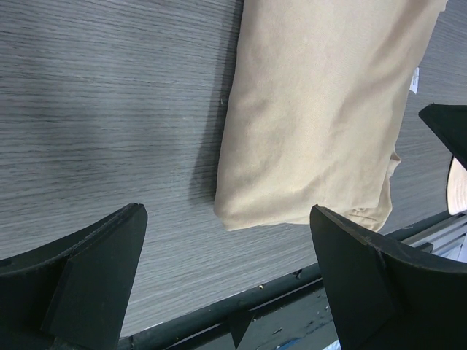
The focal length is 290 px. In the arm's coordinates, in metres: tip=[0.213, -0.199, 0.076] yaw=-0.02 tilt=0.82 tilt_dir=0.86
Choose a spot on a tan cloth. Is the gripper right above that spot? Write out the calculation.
Tan cloth: pixel (318, 98)
Spot straight below the gripper: (176, 181)
Offset right in the image ≈ 0.110 m
Offset up in the image ≈ 0.056 m
Image right, in the arm's axes = (cos(yaw), sin(yaw)) = (cos(-0.02), sin(-0.02)) = (1.000, -0.020)
Image up, in the arm's axes = (-sin(yaw), cos(yaw)) = (0.020, 1.000)
Move = offset right × image right + offset up × image up = 0.110 × (1.000, -0.020) + 0.056 × (0.020, 1.000) = (0.111, 0.054) m
Goal = tip + move = (0.213, -0.199) + (0.111, 0.054) = (0.324, -0.145) m
Length of the move = √(0.111² + 0.054²) = 0.123 m
Lined up (within 0.02 m)? 0.123 ≥ 0.02, so no
